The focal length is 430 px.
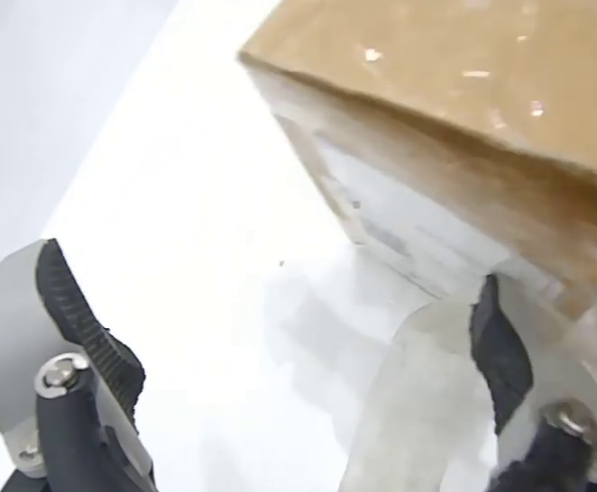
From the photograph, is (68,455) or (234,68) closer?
(68,455)

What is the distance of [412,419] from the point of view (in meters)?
0.216

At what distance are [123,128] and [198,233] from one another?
114 millimetres

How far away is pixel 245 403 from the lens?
247mm

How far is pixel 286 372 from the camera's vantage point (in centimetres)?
24.4

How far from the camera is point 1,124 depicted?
1.372 metres

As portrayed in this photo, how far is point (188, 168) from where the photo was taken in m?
0.301

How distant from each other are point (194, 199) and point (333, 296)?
0.117 m

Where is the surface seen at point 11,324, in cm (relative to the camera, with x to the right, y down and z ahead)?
(-5.0, 1.4, 7.4)

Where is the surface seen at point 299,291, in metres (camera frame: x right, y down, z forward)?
(0.001, 0.027, 0.254)

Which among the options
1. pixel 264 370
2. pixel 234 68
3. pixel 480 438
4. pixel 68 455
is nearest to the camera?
pixel 68 455

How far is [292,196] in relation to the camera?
0.892 ft

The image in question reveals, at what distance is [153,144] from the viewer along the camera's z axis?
315mm

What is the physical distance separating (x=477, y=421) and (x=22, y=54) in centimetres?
175.3

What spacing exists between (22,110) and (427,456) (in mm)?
1582

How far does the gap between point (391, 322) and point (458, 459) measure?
73 mm

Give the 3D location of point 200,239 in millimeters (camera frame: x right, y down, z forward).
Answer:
(-64, -4, 283)

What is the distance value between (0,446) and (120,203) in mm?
188

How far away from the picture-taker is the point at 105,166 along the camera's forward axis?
32.3 cm

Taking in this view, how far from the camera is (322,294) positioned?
0.250 meters

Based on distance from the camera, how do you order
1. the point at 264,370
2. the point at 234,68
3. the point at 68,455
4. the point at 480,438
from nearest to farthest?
the point at 68,455 < the point at 480,438 < the point at 264,370 < the point at 234,68
